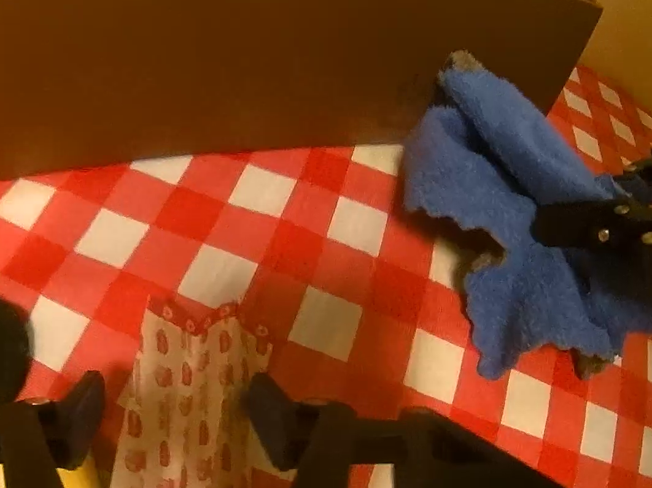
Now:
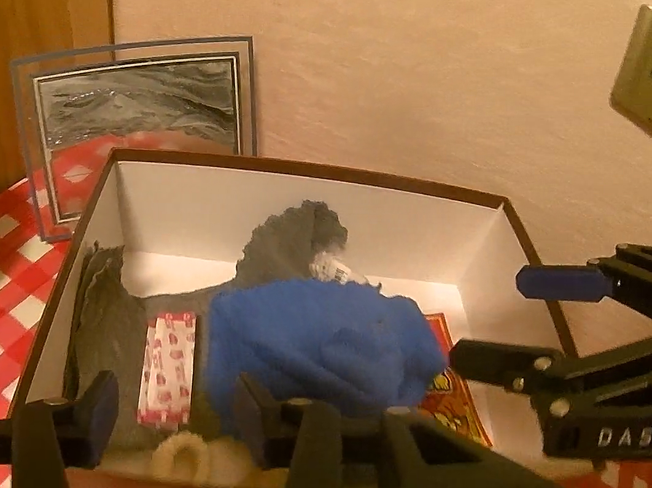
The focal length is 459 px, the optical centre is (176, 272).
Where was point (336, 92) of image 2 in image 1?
out of view
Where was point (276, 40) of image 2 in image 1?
out of view
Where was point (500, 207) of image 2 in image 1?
out of view
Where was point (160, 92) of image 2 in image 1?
out of view
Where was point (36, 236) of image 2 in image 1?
out of view
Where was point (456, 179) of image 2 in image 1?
out of view
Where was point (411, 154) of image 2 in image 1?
out of view
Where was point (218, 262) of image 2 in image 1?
out of view
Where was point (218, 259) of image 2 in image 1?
out of view
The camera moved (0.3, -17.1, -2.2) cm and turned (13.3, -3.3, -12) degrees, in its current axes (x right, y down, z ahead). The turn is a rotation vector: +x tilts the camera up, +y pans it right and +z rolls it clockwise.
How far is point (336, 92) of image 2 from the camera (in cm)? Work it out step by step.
Same point in image 1: out of view, so can't triangulate
Depth by eye ~ 38.2 cm
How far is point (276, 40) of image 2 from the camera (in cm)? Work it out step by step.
Same point in image 1: out of view, so can't triangulate
Depth by eye ~ 38.7 cm
